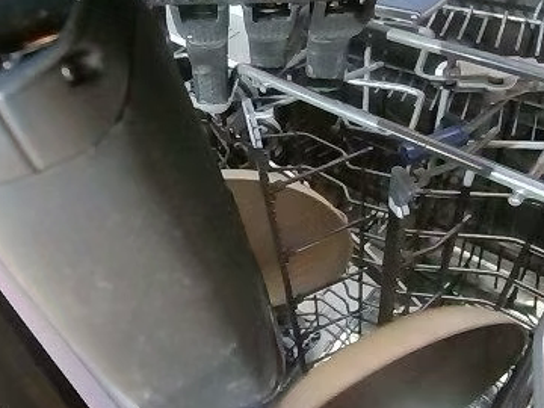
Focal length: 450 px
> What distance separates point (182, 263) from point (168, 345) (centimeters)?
1.6
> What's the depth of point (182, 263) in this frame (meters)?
0.063
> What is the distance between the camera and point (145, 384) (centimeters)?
7.5
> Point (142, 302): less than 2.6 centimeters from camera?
No.
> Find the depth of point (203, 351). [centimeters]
7.4
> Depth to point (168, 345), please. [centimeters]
7.0
